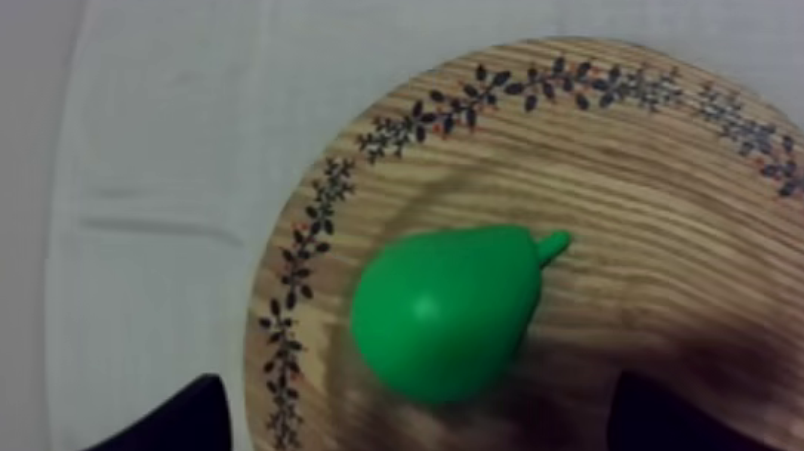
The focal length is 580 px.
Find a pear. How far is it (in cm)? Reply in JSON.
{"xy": [444, 314], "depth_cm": 22.2}
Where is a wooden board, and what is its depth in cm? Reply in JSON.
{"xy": [696, 226], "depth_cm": 23.1}
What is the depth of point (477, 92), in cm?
26.9
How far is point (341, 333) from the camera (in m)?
0.295
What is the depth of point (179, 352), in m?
0.354
